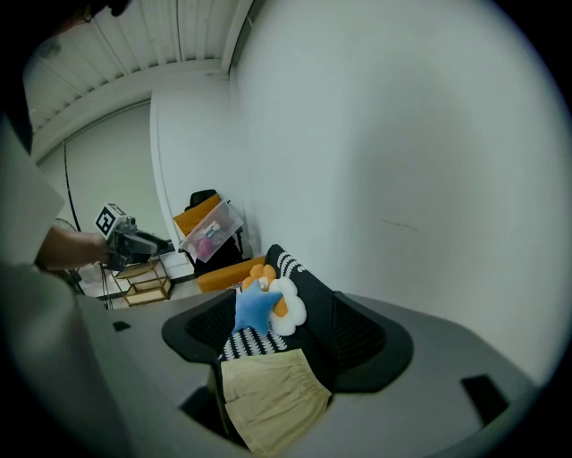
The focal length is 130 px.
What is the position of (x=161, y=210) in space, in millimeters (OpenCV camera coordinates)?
(-1550, -217, 1319)

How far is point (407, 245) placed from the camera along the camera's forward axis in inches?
10.26

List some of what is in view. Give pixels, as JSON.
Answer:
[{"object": "shorts", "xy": [267, 398]}]

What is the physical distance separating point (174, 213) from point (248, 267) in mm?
1209

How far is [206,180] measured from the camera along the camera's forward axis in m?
1.426

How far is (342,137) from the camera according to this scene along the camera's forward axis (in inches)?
13.74

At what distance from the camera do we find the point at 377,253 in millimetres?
343

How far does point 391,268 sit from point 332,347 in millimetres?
463

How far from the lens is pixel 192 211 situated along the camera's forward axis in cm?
124.2

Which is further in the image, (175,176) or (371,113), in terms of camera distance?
(175,176)

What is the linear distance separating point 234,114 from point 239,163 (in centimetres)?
64.7

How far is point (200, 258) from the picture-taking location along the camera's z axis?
115.3 centimetres

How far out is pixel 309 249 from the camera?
671mm

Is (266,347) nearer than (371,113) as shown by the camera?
No

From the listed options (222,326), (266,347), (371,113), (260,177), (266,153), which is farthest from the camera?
(260,177)

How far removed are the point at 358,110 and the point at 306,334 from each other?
0.949 m

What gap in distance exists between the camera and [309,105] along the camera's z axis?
413 mm

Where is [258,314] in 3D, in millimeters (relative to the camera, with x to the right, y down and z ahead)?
(-146, 466, 648)
